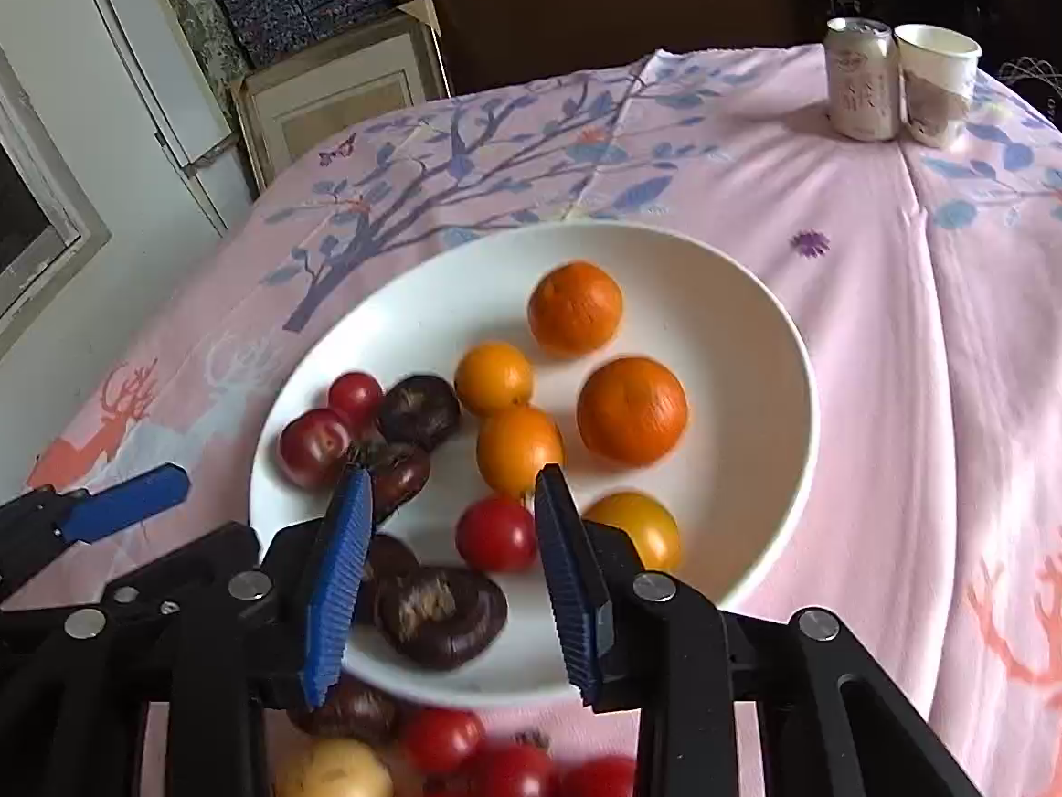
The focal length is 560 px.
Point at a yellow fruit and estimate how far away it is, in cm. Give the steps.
Position in the image: (493, 373)
Opposite edges: (455, 389), (531, 365)
Size in the image = sqrt((531 - 455)^2 + (389 - 365)^2) = 80 px
Real size ≈ 3.6 cm
Depth = focal length * real size / size in the image = 560 * 3.6 / 80 = 25.2 cm
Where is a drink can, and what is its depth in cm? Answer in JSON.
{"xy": [864, 89], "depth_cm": 30.9}
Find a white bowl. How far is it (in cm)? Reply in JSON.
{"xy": [737, 476], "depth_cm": 19.6}
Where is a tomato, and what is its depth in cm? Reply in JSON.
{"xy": [498, 530], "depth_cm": 19.3}
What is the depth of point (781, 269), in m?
0.280
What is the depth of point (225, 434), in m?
0.348
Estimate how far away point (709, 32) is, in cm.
94.6
